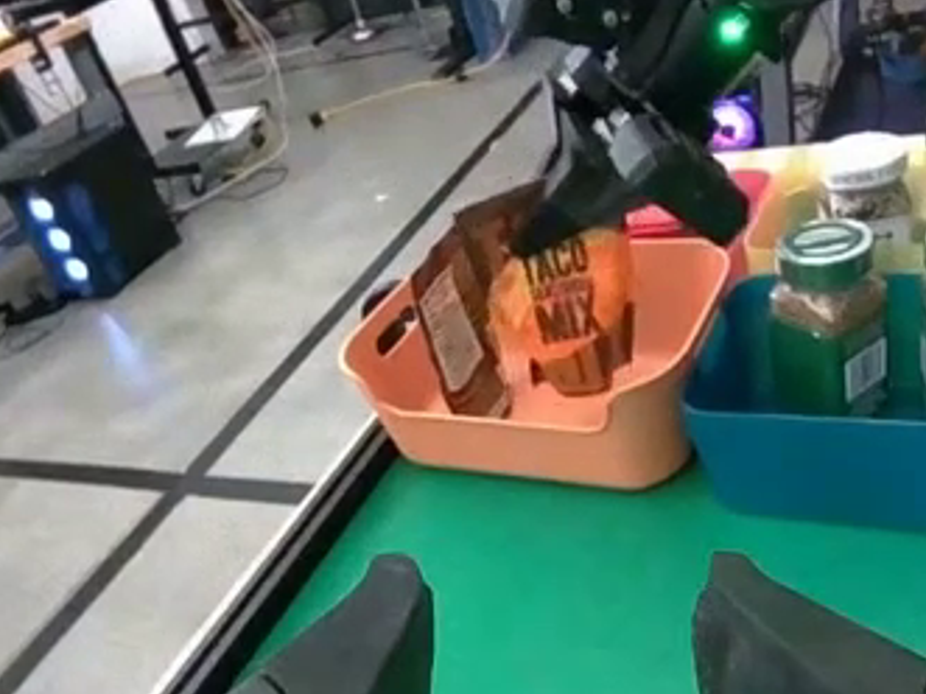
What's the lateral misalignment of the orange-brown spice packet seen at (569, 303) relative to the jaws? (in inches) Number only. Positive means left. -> -1.5
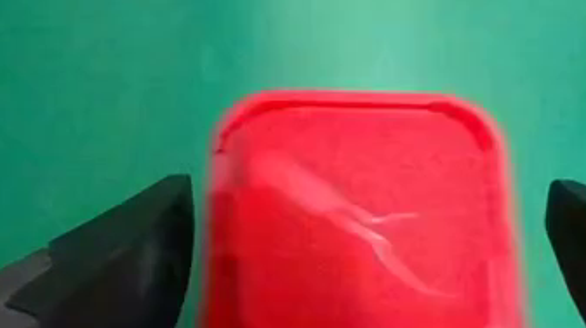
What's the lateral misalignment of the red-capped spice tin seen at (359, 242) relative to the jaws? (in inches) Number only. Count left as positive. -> +0.2
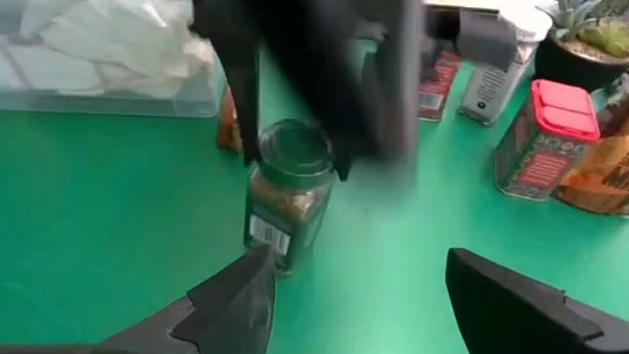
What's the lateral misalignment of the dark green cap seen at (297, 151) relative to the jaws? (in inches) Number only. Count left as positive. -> +1.1
